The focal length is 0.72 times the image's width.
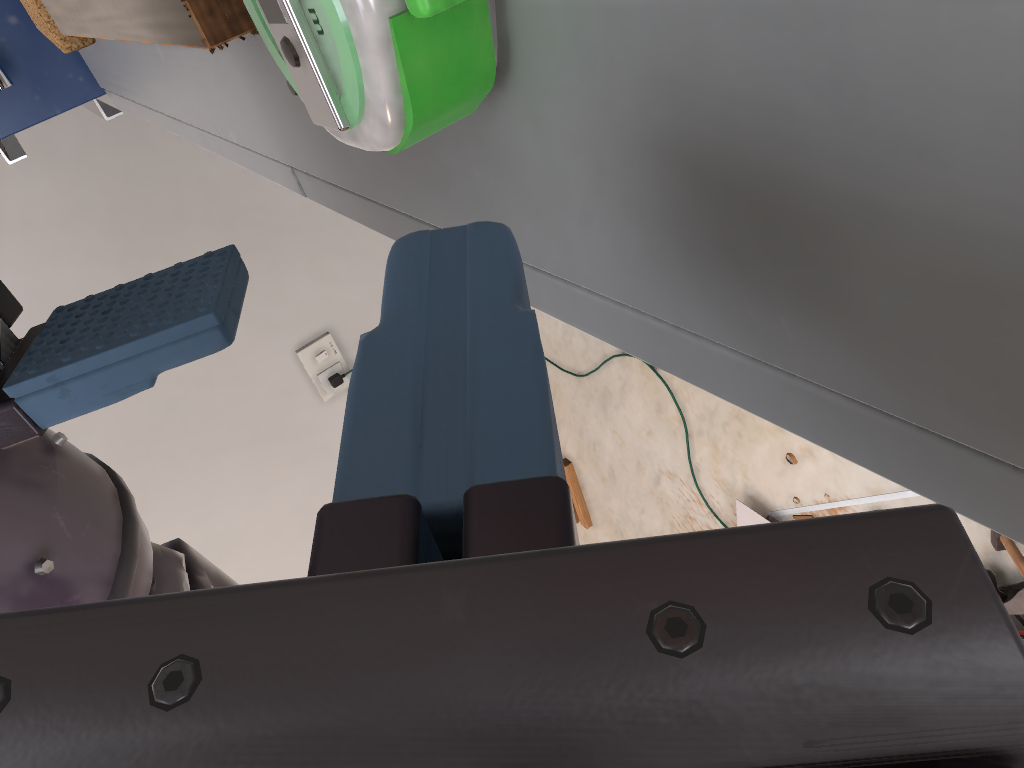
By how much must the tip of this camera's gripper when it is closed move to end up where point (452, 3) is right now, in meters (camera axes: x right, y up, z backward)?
(-0.004, 0.058, -0.007)

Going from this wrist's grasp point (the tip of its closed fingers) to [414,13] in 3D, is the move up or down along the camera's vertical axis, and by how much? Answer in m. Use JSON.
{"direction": "up", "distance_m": 0.056}

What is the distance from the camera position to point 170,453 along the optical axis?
2196mm

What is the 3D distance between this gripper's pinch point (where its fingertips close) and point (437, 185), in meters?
0.117

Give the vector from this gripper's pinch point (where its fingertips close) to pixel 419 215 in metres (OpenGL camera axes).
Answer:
(-0.025, 0.047, -0.131)

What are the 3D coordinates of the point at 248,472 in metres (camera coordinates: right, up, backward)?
(-0.831, -0.279, -2.361)

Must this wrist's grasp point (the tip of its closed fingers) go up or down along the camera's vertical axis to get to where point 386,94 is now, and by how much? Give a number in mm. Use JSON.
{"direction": "up", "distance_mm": 47}

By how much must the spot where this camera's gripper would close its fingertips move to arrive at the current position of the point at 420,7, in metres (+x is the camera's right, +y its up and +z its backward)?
(-0.010, 0.056, -0.005)

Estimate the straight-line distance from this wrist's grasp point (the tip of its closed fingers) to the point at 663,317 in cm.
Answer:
6.0

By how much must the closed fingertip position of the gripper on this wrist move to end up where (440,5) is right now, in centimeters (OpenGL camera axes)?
(-0.6, 5.7, -0.6)

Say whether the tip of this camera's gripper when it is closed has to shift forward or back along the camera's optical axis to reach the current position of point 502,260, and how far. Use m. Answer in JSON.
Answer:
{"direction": "back", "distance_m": 0.022}

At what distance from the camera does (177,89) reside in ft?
1.579

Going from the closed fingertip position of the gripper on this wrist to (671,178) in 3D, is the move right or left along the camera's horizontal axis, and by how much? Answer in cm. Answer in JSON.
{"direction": "right", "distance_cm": 3.8}

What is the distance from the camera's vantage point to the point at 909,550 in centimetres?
6.3

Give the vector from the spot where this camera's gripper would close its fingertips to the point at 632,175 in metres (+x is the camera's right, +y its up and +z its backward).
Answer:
(0.032, 0.030, -0.022)

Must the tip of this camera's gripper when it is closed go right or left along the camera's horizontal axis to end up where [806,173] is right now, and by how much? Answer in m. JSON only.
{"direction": "right", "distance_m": 0.053}

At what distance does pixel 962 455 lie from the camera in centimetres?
12.6
